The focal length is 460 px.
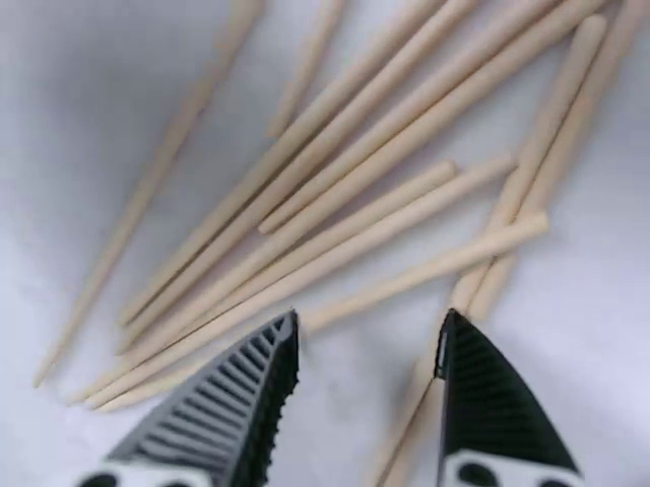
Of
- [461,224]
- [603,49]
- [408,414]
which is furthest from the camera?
[408,414]

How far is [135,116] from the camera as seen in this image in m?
0.166

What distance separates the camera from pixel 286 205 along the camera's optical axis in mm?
153

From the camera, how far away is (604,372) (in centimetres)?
12.9

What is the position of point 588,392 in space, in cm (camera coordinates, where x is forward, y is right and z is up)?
(13.2, 7.5, -4.3)

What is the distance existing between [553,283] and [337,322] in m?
0.069

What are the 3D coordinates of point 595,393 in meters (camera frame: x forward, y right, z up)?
(0.131, 0.077, -0.043)

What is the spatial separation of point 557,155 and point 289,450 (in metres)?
0.145

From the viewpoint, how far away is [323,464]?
0.590 feet

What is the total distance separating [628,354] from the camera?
0.125 m

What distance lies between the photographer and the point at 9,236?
8.36 inches

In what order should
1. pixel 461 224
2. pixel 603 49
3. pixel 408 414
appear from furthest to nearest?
pixel 408 414
pixel 461 224
pixel 603 49

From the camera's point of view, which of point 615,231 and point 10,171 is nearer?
point 615,231

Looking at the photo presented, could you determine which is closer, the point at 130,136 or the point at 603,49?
the point at 603,49

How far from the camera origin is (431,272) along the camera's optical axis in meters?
0.140

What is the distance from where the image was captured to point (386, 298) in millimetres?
149

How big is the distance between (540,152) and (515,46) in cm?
2.8

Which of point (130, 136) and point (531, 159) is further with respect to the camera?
point (130, 136)

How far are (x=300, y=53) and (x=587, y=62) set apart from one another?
7.6 centimetres

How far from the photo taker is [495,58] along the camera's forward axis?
11.8cm

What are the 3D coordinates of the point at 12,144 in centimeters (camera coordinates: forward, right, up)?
(19.3, -13.2, 4.2)

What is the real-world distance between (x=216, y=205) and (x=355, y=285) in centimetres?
5.7
